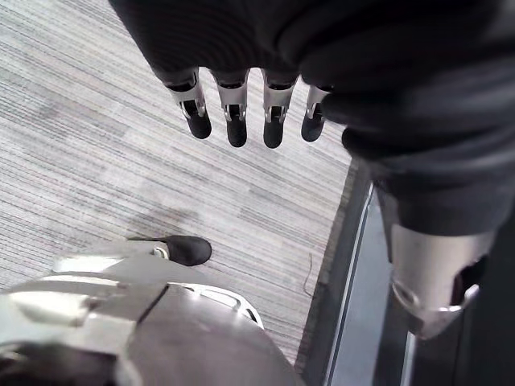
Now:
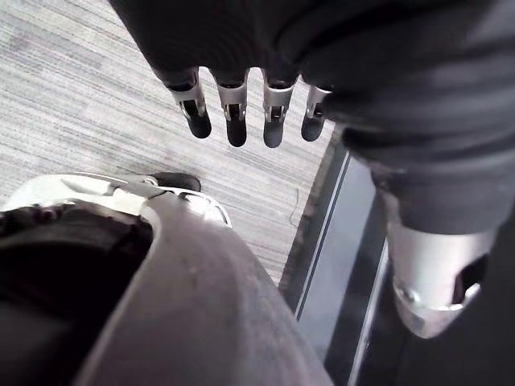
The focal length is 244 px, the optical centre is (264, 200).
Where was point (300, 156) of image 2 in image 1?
[312, 219]
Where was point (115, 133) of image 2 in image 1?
[130, 195]
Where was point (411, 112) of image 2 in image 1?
on the gripper
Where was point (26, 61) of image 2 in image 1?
[53, 128]
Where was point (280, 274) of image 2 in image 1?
[295, 354]
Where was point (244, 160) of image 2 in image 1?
[256, 223]
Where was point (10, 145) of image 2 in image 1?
[21, 206]
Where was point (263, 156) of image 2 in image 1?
[275, 218]
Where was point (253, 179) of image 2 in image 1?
[265, 242]
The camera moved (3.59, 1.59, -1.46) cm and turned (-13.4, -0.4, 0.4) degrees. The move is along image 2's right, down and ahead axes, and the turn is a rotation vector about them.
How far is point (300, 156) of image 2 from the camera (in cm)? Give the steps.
Match in image 1: (312, 219)
Lens distortion: small
Corrected for the turn = (312, 219) rotated by (13.4, 0.4, -0.4) degrees = (314, 161)
Parallax in x = 314 − 300 = 14 px
Pixels from centre = 314 − 264 = 50 px
Depth = (focal length × move right − pixels from centre × move ahead) ÷ parallax = (244 × 3.59 − 50 × (-1.46)) ÷ 14 = (875.96 − (-73)) ÷ 14 = 948.96 ÷ 14 = 67.8 cm
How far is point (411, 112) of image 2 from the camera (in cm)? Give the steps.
Match in image 1: it moves with the camera, so can't triangulate
Depth by eye ≈ 5.2 cm
